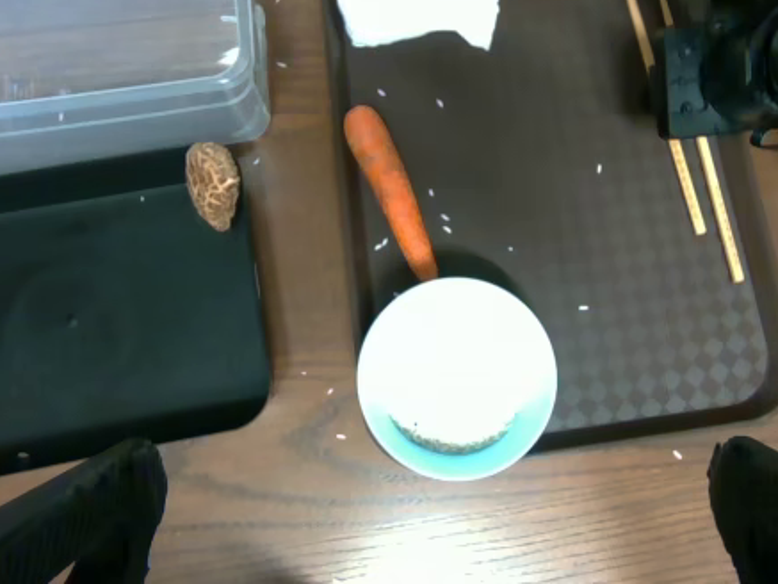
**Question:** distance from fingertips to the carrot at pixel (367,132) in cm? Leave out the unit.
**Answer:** 33.2

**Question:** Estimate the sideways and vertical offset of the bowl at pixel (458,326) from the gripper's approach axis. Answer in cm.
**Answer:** 1.2 to the right; 13.0 down

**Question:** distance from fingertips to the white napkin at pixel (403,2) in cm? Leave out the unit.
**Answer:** 41.1

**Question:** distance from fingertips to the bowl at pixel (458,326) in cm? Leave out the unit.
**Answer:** 28.1

